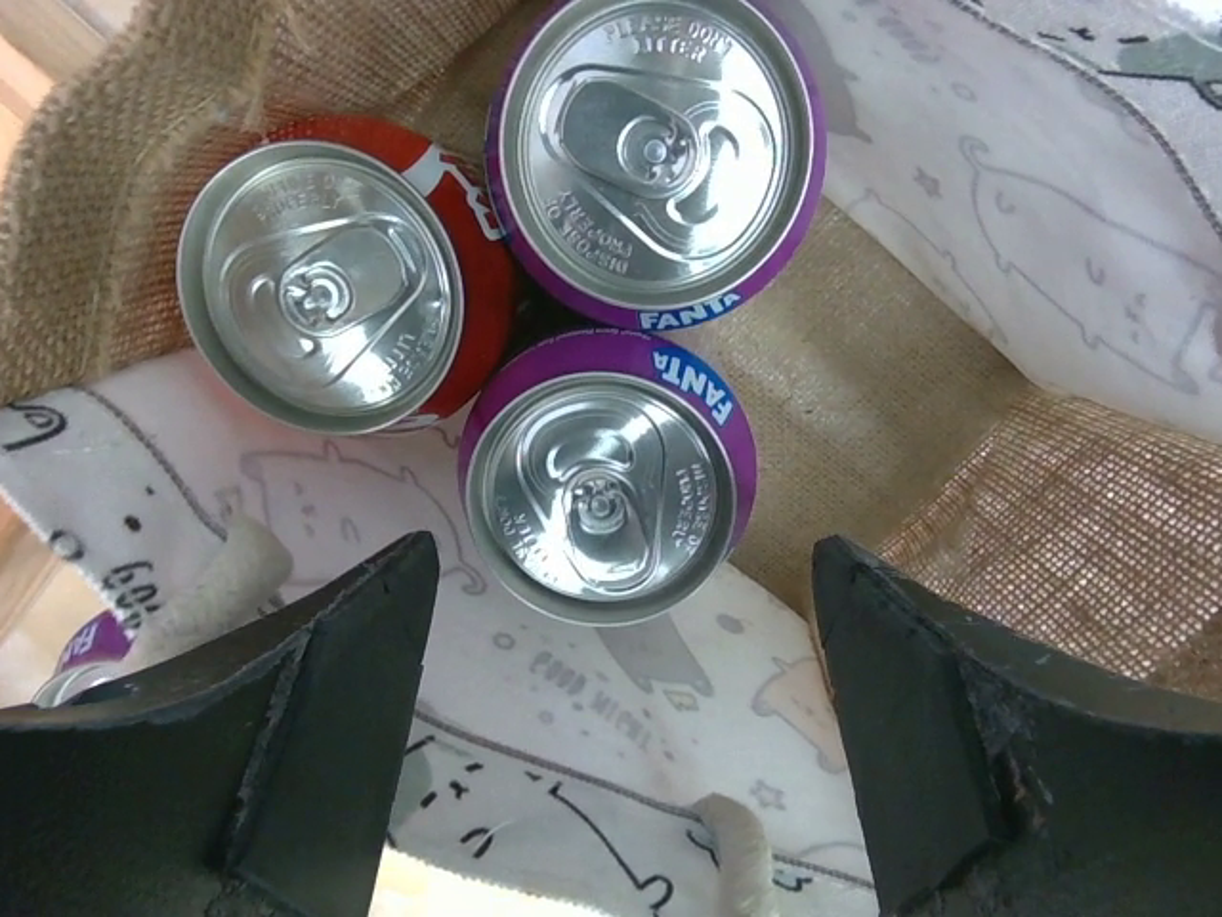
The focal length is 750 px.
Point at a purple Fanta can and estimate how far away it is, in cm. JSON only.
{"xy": [608, 447], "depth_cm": 14.5}
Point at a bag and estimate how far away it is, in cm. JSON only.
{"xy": [1045, 495], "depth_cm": 19.3}
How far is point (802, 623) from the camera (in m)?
0.265
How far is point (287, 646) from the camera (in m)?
0.090
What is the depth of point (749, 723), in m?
0.188
